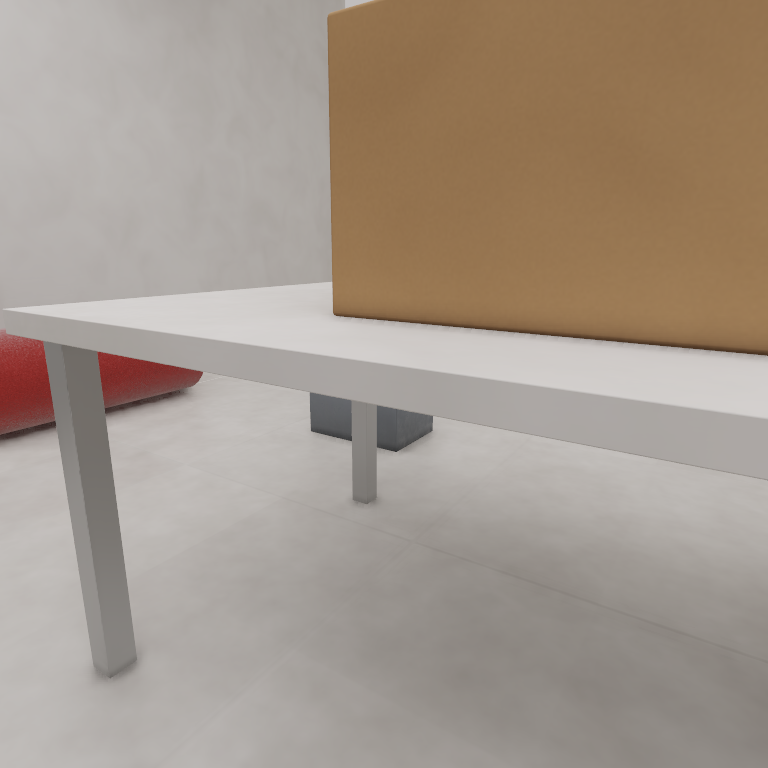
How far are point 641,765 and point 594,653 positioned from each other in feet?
0.973

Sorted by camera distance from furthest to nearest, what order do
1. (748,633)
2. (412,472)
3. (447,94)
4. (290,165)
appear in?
(290,165), (412,472), (748,633), (447,94)

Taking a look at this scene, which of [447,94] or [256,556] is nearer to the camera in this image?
[447,94]

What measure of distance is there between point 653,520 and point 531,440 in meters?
0.867

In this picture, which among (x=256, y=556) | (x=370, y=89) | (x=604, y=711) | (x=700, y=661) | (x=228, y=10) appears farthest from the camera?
(x=228, y=10)

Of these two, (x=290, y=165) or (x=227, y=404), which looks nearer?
(x=227, y=404)

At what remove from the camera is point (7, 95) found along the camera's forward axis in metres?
3.285

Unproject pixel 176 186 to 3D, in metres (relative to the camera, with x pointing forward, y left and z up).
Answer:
(4.330, 1.672, 1.591)

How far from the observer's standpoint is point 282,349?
66.2 cm

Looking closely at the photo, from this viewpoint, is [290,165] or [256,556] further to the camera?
[290,165]

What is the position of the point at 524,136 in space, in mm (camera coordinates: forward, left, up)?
(722, -189, 333)

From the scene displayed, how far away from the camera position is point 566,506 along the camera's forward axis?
2.080 m

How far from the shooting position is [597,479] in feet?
7.622

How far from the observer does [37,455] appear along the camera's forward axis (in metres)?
2.558

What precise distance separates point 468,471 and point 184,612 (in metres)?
1.331

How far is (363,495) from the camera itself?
208.8cm

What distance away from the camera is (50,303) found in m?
3.657

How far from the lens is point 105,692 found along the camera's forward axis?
1206mm

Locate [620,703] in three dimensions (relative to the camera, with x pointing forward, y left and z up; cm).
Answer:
(118.3, -52.1, -70.3)

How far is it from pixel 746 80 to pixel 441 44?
1.271 ft

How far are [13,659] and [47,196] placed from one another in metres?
3.231

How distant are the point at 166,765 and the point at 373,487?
46.67 inches

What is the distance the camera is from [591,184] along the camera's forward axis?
2.263 feet
